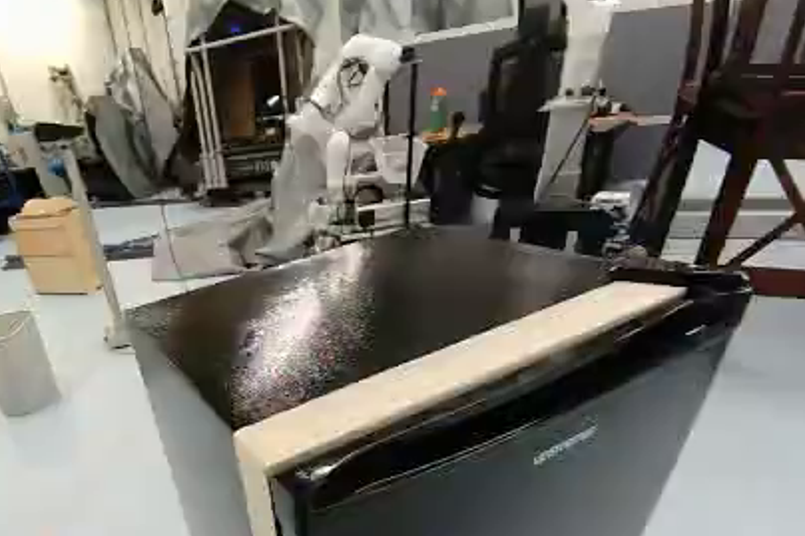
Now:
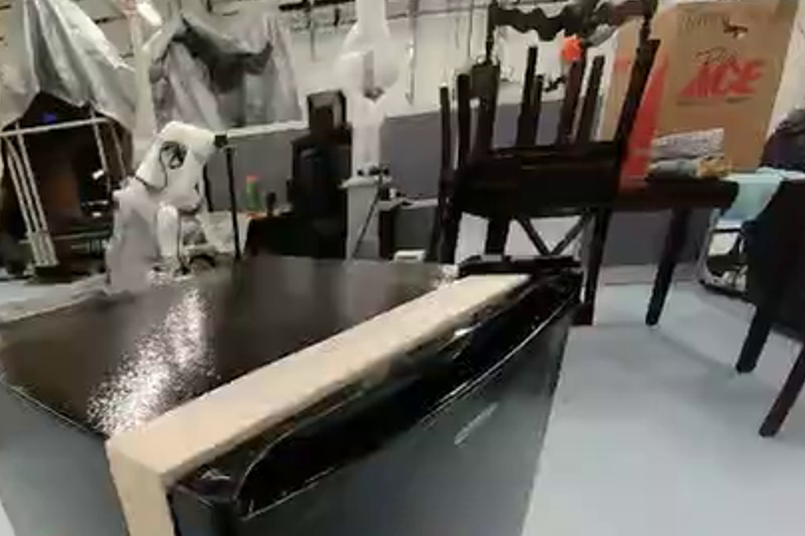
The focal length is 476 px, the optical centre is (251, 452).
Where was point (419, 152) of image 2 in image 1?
[662, 52]
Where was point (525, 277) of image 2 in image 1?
[676, 292]
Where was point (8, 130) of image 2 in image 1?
[194, 45]
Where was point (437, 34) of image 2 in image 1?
out of view
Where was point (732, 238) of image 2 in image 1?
out of view
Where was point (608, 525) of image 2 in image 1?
out of view
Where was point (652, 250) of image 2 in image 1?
out of view
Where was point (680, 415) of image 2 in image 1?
out of view
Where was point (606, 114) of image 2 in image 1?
out of view
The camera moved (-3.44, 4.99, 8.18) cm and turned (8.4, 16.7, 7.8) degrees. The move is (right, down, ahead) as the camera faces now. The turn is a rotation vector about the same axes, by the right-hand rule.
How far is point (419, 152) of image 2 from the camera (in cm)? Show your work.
Same point in image 1: (662, 52)
Lens distortion: too large to triangulate
Estimated depth ~ 329.4 cm
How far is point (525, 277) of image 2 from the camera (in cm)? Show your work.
Same point in image 1: (676, 292)
Lens distortion: too large to triangulate
Estimated depth ~ 45.9 cm
